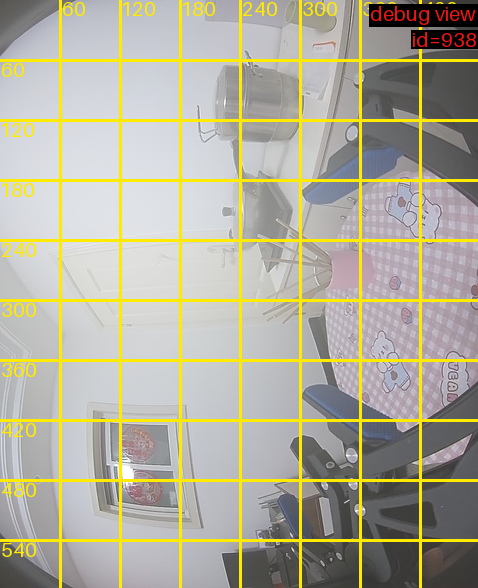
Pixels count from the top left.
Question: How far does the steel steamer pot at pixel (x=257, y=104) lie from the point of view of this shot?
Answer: 0.451 metres.

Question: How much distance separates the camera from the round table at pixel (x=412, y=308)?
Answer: 0.313 metres.

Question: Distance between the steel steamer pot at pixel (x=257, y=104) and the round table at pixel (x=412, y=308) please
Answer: 0.607 metres.

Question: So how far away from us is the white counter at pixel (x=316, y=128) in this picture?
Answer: 0.431 metres.

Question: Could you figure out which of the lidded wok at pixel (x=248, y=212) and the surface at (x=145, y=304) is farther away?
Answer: The surface at (x=145, y=304).

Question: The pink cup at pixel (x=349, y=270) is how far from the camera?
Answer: 0.409 metres.

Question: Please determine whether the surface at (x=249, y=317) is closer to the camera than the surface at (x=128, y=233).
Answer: No.

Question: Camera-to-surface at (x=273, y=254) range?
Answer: 0.790 metres.

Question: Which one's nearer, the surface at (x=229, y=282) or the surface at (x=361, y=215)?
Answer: The surface at (x=361, y=215).

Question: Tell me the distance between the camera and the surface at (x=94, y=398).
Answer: 1.469 metres.

